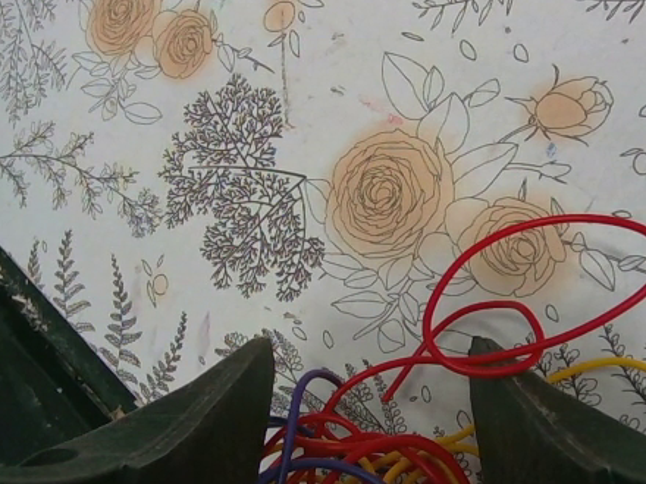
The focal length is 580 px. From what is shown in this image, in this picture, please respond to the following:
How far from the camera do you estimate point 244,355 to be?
12.9cm

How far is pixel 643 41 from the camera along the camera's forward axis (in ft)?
0.463

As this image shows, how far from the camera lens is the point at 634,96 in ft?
0.459

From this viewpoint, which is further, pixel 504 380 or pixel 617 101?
pixel 617 101

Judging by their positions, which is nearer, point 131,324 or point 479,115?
point 479,115

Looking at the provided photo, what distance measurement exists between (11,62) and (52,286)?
11.2 centimetres

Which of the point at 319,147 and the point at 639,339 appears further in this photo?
the point at 319,147

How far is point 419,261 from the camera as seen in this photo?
0.162 metres

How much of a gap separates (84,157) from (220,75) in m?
0.072

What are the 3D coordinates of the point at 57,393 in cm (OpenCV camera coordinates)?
(-10.5, 6.1, 23.6)

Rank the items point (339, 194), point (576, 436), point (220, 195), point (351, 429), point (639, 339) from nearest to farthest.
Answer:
point (576, 436)
point (639, 339)
point (351, 429)
point (339, 194)
point (220, 195)

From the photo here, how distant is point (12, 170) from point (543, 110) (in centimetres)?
22.5

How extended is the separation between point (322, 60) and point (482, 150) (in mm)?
64

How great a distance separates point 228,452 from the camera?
10.2cm

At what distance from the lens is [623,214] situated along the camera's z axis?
136 millimetres

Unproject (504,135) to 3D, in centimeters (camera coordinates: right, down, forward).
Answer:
(5.0, -2.9, 15.5)

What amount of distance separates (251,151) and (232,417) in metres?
0.113

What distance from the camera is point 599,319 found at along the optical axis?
13.2 centimetres

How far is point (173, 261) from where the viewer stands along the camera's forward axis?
209 millimetres

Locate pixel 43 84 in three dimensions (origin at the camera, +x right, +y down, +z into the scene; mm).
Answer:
(-120, -68, 265)

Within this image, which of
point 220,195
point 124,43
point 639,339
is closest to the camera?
point 639,339

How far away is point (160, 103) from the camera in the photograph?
0.740 feet

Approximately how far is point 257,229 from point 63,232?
0.096m
